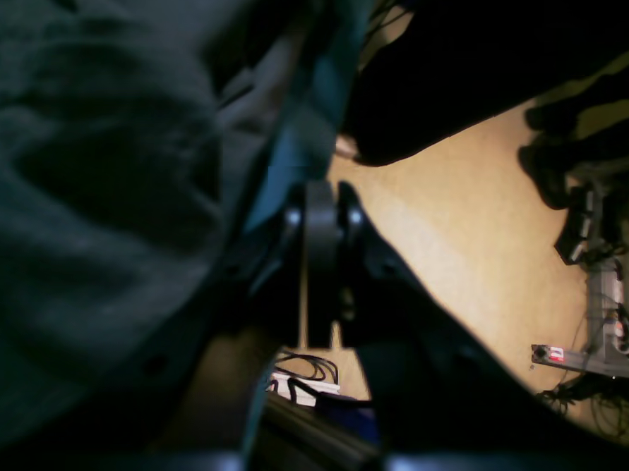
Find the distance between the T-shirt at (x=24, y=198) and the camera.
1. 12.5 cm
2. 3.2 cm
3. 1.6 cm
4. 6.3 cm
1. 12.5 cm

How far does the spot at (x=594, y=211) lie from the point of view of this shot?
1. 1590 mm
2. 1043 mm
1. 1590 mm

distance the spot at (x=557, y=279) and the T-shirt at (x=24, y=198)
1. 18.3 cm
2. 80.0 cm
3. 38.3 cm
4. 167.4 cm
4. 167.4 cm

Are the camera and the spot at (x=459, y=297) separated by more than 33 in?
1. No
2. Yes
2. Yes

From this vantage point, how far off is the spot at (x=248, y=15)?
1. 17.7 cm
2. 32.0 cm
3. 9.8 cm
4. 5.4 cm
1. 17.7 cm

